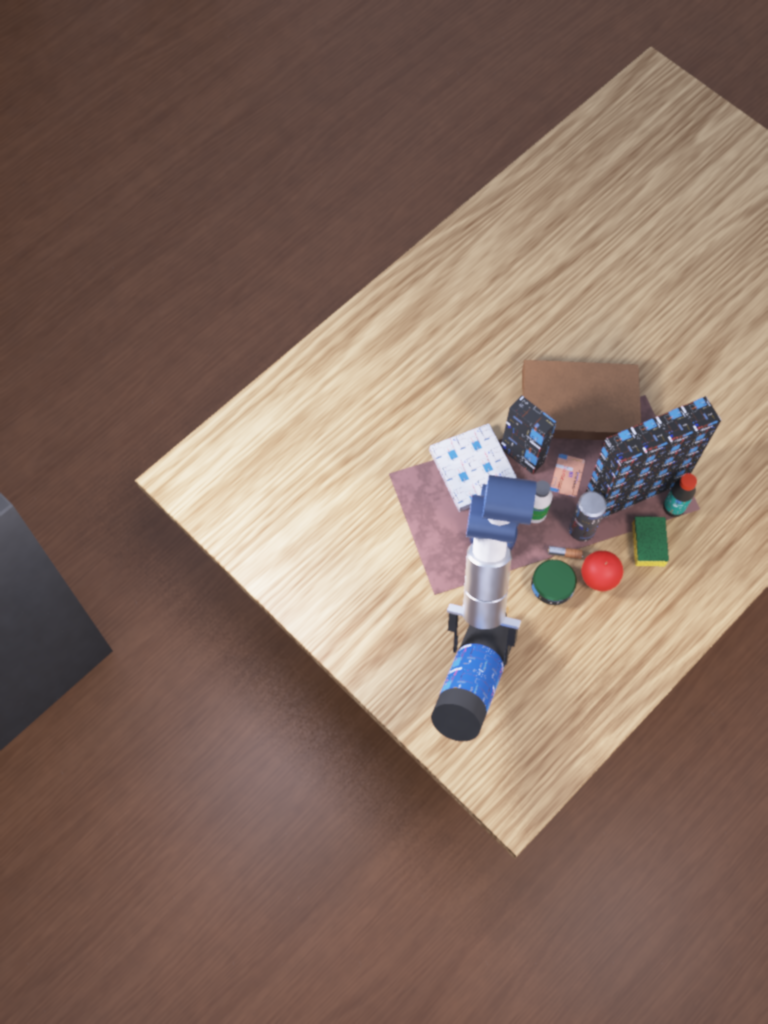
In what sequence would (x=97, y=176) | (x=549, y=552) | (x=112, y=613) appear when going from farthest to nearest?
1. (x=97, y=176)
2. (x=112, y=613)
3. (x=549, y=552)

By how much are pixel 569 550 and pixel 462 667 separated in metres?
0.39

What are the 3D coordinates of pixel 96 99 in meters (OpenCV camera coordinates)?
(-0.870, -1.248, 3.699)

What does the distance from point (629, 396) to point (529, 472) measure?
26.1 centimetres

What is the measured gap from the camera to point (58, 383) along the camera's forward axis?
10.883ft

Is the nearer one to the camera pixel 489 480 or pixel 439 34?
pixel 489 480

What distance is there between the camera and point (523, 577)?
2387 millimetres

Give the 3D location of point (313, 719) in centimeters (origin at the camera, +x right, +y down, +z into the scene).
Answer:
(-17.1, 50.3, 296.2)

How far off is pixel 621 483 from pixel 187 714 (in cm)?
126.6

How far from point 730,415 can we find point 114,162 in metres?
2.04

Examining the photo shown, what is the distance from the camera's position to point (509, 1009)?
8.894 feet

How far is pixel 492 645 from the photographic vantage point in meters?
2.18

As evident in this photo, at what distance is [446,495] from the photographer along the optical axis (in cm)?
245.2

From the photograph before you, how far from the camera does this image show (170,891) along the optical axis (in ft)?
9.20

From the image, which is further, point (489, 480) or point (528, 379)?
point (528, 379)

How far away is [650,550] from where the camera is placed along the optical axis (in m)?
2.37

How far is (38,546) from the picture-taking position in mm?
2360
